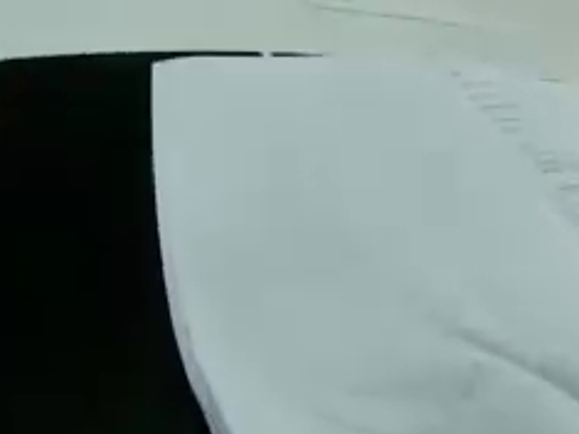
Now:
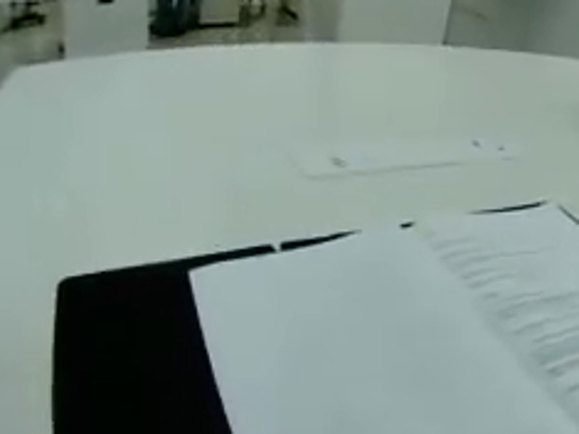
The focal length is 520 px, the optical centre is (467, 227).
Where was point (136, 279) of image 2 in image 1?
[86, 67]
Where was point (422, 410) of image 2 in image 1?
[441, 255]
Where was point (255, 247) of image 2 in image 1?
[240, 52]
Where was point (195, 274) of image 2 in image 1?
[159, 68]
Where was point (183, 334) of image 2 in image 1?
[127, 125]
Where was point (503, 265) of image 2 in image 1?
[539, 122]
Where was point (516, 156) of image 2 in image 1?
[542, 41]
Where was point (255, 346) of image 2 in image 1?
[218, 147]
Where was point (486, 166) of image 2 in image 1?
[512, 40]
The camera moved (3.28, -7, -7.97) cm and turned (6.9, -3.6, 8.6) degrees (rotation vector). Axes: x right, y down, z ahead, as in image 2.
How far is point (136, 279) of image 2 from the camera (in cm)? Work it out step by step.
In image 1: (86, 67)
Lens distortion: too large to triangulate
Estimated depth ≈ 33.3 cm
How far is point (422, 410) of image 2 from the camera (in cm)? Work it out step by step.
In image 1: (441, 255)
Lens distortion: too large to triangulate
Estimated depth ≈ 29.1 cm
